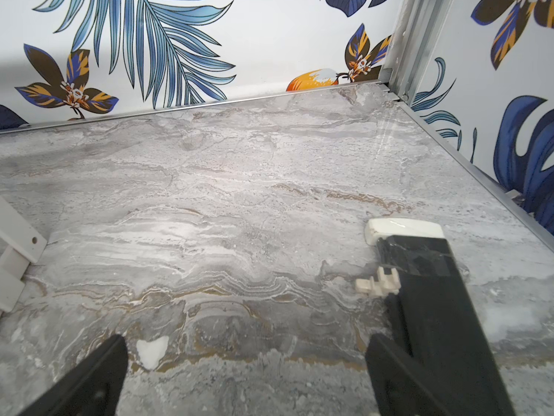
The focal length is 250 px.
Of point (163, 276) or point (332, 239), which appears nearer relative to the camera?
point (163, 276)

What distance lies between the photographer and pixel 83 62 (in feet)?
1.084

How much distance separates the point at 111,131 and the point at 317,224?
30.0cm

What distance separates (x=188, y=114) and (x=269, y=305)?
0.921 feet

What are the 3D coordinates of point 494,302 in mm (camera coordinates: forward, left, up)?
(190, -148, -60)

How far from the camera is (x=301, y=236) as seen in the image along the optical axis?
8.36 inches

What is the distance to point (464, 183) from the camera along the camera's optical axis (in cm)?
27.2

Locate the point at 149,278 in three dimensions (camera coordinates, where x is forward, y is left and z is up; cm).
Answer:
(18.5, 10.0, -5.1)

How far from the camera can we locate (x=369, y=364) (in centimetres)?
10.3

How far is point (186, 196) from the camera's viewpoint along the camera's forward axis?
0.789ft

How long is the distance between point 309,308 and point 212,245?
0.296 feet

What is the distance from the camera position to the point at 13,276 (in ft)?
0.563

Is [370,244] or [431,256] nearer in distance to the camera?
[431,256]

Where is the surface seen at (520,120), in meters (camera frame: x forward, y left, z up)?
(0.265, -0.229, 0.078)

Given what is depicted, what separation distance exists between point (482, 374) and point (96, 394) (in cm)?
16.8

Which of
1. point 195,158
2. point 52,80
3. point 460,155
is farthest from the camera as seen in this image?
point 52,80

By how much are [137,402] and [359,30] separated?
49.1 cm

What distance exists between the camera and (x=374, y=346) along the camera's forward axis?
98mm

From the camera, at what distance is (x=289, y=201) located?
0.239m

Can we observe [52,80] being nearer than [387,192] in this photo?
No

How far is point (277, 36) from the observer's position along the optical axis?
37.6 cm

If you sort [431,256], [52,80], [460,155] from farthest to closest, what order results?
[52,80]
[460,155]
[431,256]

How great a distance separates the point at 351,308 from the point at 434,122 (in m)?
0.293
